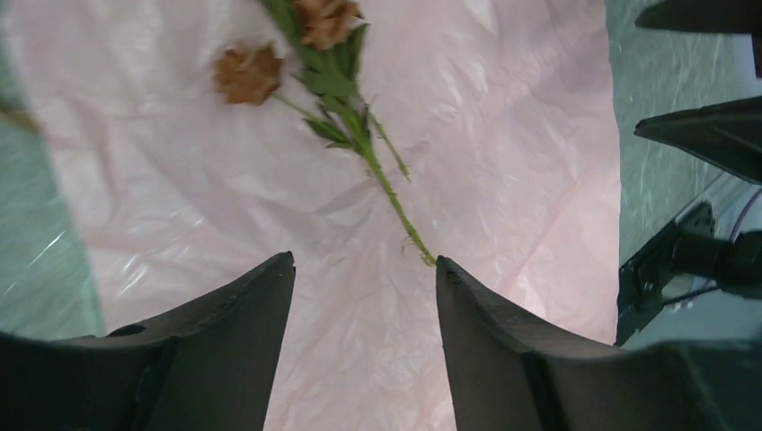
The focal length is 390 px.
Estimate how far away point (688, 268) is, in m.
0.56
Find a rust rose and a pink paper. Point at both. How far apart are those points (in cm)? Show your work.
Rust rose: at (247, 67), depth ≈ 26.1 cm
Pink paper: at (205, 184), depth ≈ 28.9 cm
Gap across the image ≈ 8.7 cm
Depth gap = 28.9 − 26.1 = 2.8 cm
Straight-line distance = √(gap across the image² + depth gap²) = √(8.7² + 2.8²) = 9.1 cm
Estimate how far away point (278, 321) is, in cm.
12.6
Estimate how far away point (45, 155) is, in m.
0.25
